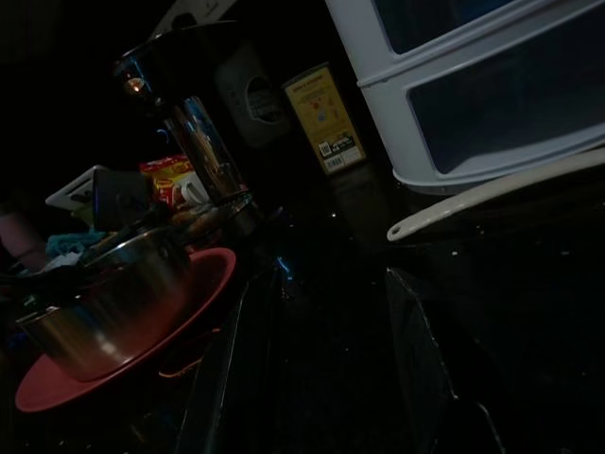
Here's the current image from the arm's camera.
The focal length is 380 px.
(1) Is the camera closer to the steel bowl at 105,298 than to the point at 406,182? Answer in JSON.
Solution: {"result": true}
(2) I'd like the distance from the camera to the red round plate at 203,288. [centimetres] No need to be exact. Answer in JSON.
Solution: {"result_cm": 38}
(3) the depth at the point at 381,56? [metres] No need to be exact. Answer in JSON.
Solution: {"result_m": 0.32}
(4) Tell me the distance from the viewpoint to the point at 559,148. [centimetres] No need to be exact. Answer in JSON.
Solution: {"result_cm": 28}
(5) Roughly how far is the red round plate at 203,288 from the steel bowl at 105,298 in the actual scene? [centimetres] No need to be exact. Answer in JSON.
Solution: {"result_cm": 10}
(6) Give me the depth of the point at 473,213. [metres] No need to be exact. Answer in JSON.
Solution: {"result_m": 0.30}
